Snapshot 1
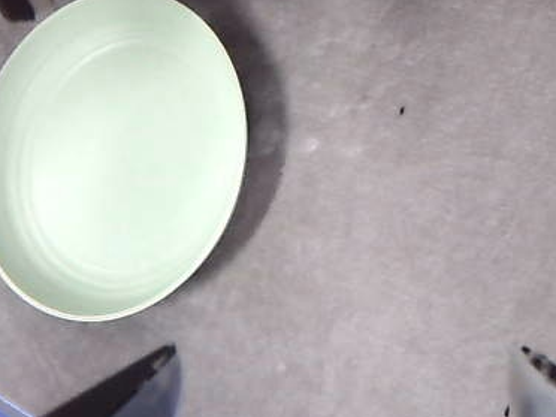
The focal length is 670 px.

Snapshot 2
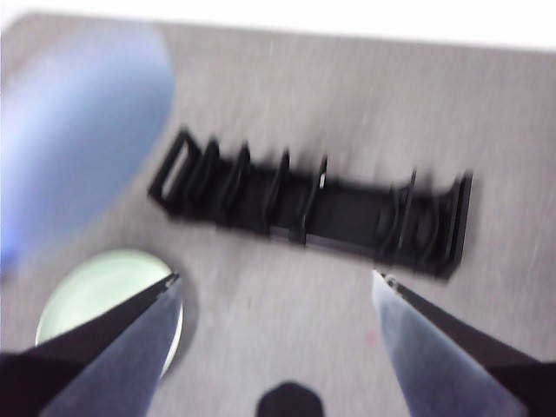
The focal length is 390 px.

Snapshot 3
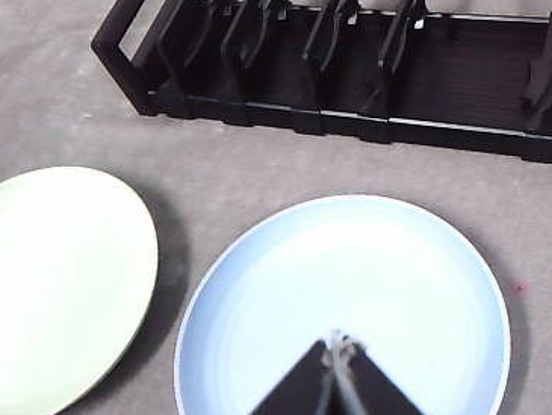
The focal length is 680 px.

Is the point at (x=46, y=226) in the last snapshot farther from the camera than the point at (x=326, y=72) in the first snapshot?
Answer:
yep
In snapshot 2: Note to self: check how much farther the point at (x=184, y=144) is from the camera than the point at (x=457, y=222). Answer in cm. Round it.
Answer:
19
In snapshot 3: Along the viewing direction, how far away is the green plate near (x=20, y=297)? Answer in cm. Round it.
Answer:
51
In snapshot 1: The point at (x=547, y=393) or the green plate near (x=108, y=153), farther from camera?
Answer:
green plate near (x=108, y=153)
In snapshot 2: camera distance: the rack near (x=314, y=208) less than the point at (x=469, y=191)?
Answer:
nope
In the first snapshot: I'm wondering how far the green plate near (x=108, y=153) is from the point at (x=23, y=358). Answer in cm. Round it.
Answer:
14
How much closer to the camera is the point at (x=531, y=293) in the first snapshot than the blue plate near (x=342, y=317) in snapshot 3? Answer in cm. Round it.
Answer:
11
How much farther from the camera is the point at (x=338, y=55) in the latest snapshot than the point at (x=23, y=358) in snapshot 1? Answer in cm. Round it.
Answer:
7
